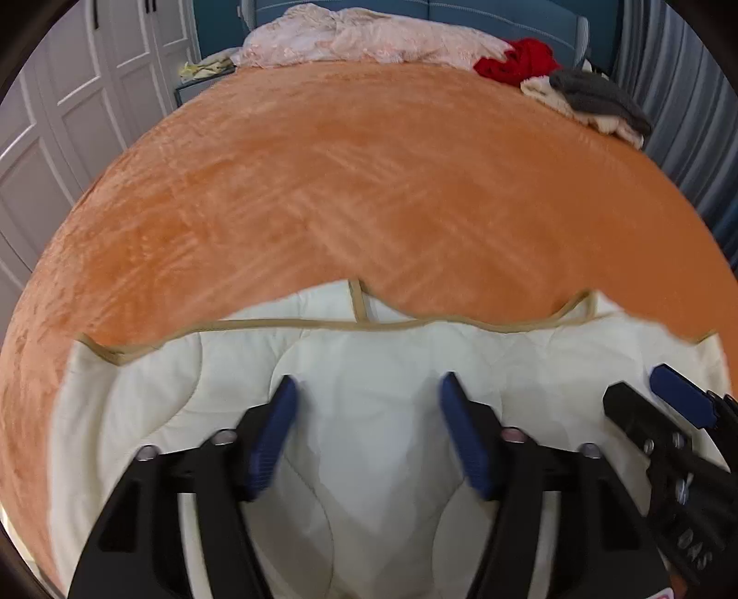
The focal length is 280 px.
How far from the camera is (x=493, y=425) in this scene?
78mm

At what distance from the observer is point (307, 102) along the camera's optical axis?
1.442ft

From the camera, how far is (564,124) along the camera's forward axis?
520 mm

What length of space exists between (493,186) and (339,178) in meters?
0.173

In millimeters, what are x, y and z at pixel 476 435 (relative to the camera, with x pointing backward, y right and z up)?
(-75, 31, -37)

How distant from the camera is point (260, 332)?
0.149 meters

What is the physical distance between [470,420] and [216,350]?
0.133 m

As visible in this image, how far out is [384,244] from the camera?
0.228 meters

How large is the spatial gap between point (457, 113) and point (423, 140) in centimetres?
18.0

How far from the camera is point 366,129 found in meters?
0.355

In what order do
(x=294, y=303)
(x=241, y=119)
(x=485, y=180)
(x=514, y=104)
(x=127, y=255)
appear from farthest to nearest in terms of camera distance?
1. (x=514, y=104)
2. (x=241, y=119)
3. (x=485, y=180)
4. (x=127, y=255)
5. (x=294, y=303)

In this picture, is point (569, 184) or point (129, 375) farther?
point (569, 184)

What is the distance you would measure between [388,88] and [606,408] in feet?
2.249

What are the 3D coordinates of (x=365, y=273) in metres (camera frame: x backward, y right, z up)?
(-0.212, -0.004, 0.027)

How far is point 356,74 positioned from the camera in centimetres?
60.5

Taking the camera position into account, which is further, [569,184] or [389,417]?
[569,184]

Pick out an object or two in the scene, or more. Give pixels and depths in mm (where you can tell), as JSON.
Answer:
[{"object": "pink blanket", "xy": [369, 36]}, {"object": "cream quilted garment", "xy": [184, 392], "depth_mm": 127}, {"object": "grey curtain", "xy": [682, 92]}, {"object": "red garment", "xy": [516, 60]}, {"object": "orange bedspread", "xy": [369, 184], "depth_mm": 274}]

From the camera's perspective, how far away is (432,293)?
0.665ft
